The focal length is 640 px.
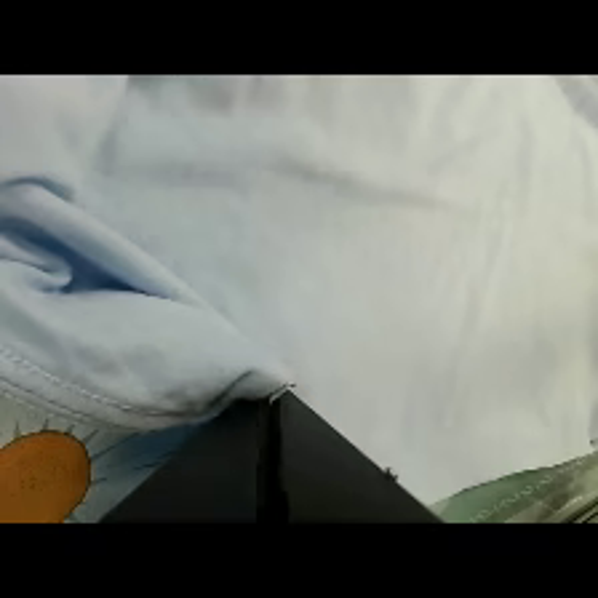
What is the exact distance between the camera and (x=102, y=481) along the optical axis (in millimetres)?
218

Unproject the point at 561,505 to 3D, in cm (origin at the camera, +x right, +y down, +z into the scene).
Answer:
(25.6, 17.7, 57.9)

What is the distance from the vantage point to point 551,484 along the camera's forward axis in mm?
544

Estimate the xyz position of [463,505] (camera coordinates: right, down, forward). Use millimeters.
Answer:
(126, 133, 435)

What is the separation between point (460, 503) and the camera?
1.409ft

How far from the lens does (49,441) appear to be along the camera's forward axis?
20.0 cm

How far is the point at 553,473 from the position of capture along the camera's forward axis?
0.539m

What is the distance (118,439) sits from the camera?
217 millimetres

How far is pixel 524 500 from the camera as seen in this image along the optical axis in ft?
1.687

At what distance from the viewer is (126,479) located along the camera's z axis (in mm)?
224

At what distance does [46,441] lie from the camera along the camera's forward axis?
19.9 cm
